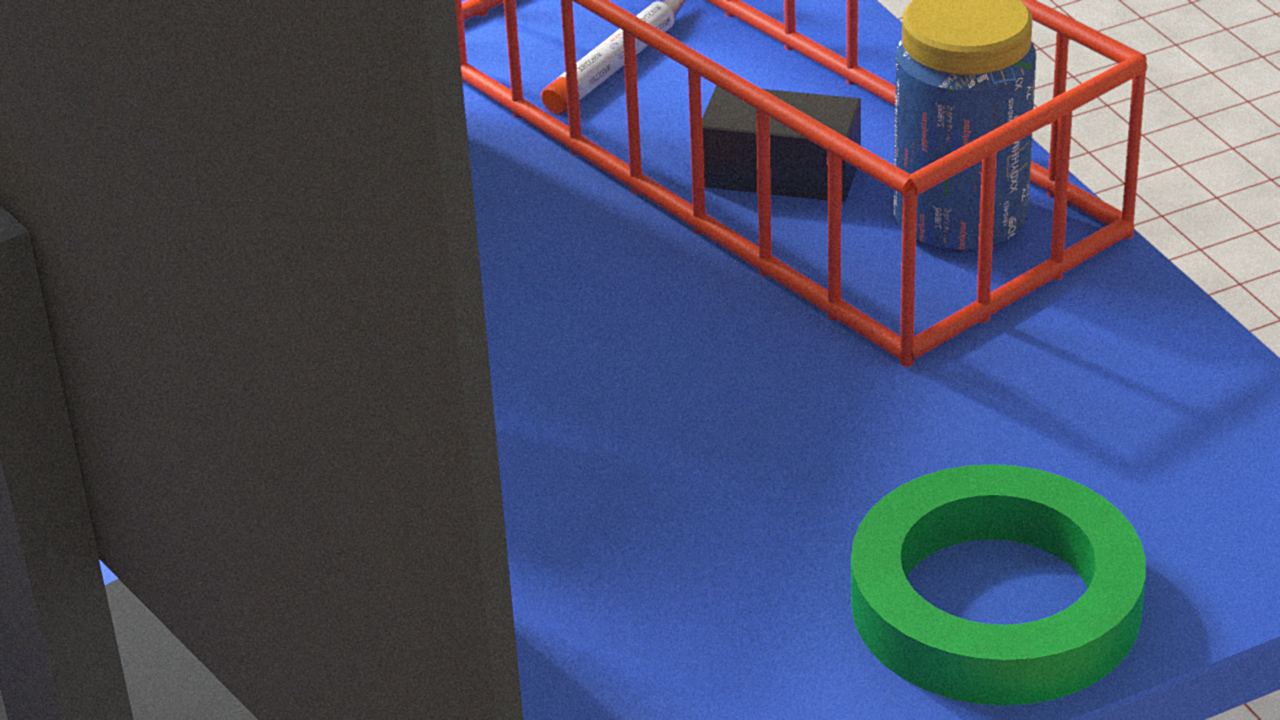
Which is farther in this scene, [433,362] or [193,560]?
[193,560]

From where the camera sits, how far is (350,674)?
2.570 feet

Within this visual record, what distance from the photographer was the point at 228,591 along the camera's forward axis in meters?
0.837

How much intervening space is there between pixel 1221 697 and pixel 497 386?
0.345 meters

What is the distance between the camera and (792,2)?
1.424 m

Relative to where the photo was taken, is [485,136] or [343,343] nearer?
[343,343]

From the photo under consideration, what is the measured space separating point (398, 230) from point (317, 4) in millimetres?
55

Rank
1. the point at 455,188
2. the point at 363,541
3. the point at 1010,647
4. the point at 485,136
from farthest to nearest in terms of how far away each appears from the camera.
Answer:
the point at 485,136
the point at 1010,647
the point at 363,541
the point at 455,188

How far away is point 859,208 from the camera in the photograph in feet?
4.345

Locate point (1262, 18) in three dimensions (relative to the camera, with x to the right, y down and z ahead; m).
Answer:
(0.612, -0.335, 2.731)

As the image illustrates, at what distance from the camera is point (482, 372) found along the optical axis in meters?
0.648

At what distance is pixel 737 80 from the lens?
4.053ft

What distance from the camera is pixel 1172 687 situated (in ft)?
3.492

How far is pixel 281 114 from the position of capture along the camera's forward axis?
66.4cm

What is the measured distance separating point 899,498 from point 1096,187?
1.442 meters

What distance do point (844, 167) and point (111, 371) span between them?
1.801ft

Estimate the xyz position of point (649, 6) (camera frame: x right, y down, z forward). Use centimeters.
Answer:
(0.5, -18.5, 145.3)

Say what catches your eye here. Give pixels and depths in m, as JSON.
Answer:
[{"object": "box", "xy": [787, 147], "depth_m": 1.317}, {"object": "jar", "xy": [959, 104], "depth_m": 1.237}]
